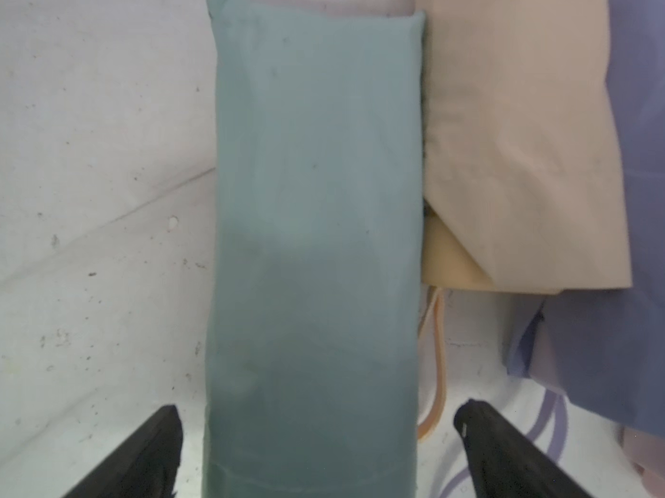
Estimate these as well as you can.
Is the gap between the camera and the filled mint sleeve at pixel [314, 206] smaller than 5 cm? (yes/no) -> no
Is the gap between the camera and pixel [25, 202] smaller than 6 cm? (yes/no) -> no
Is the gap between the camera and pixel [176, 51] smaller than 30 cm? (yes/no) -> yes
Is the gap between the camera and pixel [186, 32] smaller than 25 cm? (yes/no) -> yes
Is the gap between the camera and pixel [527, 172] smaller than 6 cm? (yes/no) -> no
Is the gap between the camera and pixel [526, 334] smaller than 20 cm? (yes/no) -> yes
